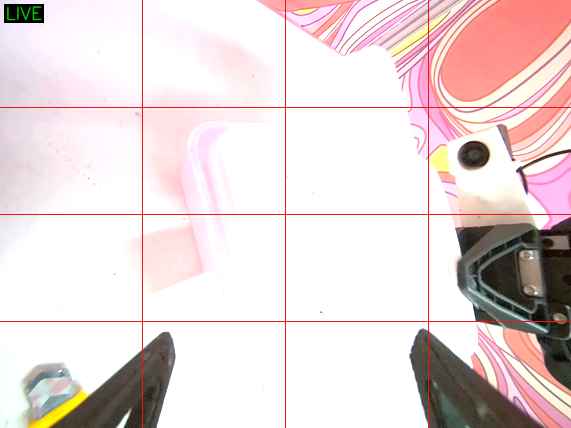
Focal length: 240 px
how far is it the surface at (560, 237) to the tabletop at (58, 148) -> 36.7 cm
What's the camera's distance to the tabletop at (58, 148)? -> 18.5 cm
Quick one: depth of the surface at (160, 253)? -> 22.0 cm
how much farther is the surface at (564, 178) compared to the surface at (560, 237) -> 28.8 cm
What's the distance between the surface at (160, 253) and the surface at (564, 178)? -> 70.1 cm
